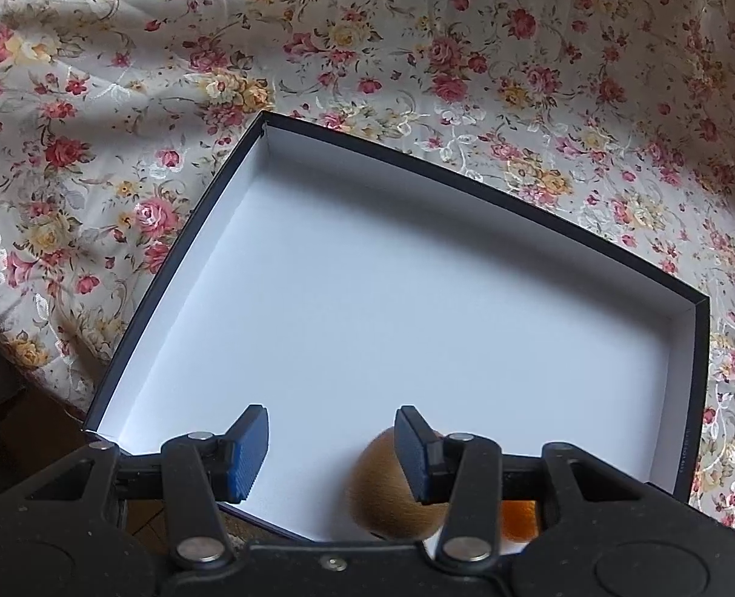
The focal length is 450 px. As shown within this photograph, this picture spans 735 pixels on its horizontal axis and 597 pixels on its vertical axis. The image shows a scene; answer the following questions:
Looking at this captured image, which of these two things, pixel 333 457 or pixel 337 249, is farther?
pixel 337 249

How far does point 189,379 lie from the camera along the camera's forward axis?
23.1 cm

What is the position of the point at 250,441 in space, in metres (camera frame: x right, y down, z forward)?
(-0.031, 0.038, 0.113)

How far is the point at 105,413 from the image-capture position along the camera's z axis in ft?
0.632

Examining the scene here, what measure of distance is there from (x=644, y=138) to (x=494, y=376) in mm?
303

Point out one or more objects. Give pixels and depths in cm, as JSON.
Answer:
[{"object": "kiwi", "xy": [386, 497], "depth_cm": 18.3}]

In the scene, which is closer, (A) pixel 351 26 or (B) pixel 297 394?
(B) pixel 297 394

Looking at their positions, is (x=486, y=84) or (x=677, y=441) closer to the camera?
(x=677, y=441)

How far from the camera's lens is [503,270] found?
0.277m

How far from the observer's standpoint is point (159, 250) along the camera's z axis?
257mm

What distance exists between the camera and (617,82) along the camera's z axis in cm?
33.8

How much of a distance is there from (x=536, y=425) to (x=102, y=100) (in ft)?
1.048

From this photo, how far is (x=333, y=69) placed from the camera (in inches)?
12.27

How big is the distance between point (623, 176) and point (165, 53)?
373 millimetres

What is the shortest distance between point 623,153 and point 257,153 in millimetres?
324

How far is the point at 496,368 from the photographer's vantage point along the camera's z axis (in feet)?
0.830

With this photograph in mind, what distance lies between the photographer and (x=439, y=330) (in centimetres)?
25.8

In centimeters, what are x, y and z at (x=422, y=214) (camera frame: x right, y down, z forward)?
(3.5, -5.3, 28.5)
